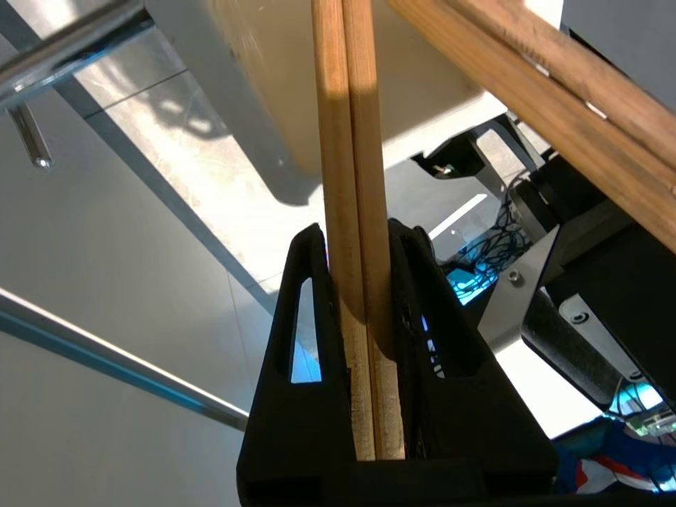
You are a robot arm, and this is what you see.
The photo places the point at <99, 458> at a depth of 0.37 metres.
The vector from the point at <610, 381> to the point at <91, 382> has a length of 0.44 metres.
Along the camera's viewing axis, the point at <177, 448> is 0.49 metres out.
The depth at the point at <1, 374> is 0.31 metres.
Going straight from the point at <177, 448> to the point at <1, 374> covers 0.23 metres.
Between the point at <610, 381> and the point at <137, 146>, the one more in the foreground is the point at <610, 381>.
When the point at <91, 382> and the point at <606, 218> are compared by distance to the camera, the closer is the point at <606, 218>.
